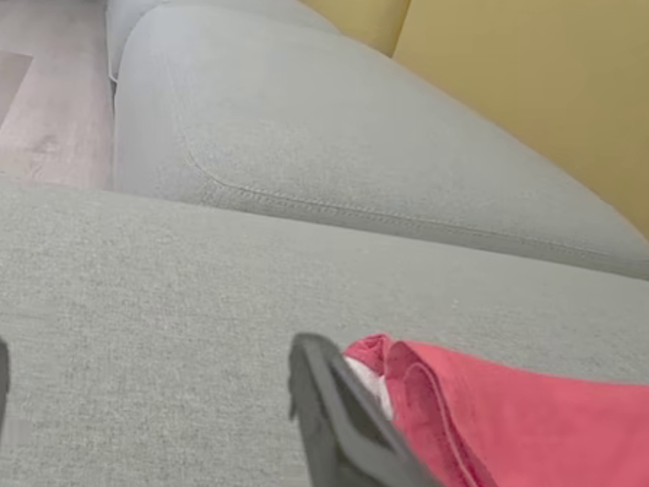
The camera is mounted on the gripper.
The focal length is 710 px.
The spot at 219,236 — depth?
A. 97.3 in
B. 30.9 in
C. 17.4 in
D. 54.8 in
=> C. 17.4 in
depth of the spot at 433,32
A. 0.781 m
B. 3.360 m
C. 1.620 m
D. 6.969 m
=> C. 1.620 m
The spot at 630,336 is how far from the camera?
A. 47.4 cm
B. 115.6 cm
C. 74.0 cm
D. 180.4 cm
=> A. 47.4 cm
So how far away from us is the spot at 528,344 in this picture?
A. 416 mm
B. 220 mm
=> A. 416 mm
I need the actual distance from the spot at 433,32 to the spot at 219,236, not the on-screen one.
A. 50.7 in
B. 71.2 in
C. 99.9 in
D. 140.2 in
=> A. 50.7 in
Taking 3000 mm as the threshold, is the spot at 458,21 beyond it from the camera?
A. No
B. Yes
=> A. No
